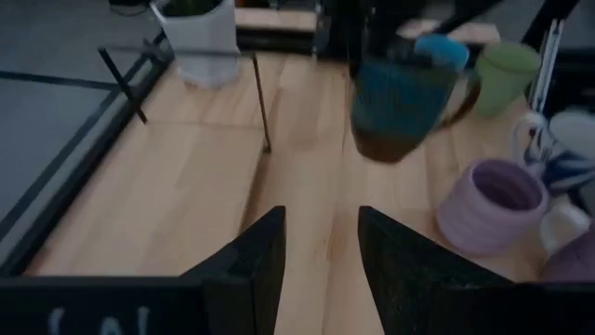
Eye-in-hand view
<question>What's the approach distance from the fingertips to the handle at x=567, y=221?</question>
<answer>201 millimetres.</answer>
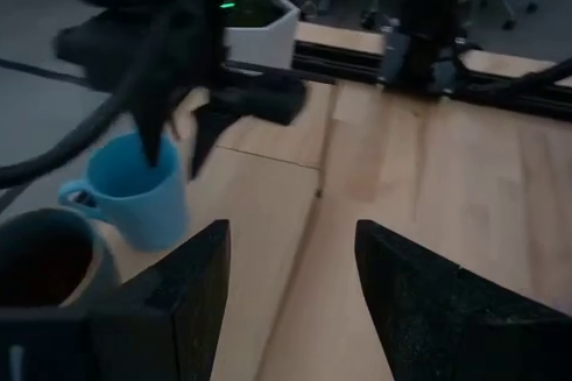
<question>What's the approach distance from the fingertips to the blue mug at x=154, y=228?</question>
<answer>226 millimetres.</answer>
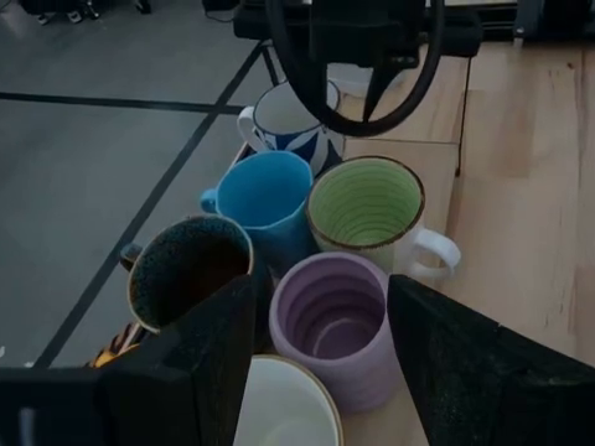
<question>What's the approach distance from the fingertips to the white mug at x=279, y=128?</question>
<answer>282 millimetres.</answer>
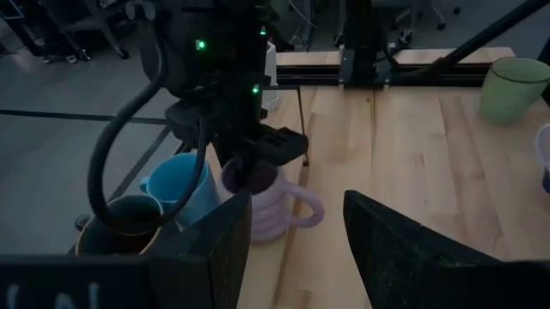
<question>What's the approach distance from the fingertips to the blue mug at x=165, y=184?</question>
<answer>271 millimetres.</answer>
